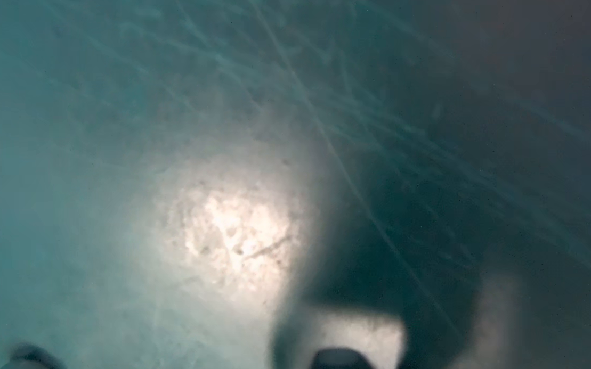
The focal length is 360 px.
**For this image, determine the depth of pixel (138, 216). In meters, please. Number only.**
0.091

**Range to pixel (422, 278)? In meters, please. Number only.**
0.078

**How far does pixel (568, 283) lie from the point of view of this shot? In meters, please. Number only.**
0.070

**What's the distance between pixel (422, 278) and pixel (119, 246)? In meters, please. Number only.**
0.076

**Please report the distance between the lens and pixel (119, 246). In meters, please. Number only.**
0.095

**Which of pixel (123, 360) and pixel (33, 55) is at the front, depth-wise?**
pixel (33, 55)

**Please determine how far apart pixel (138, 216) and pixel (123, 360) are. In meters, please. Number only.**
0.048

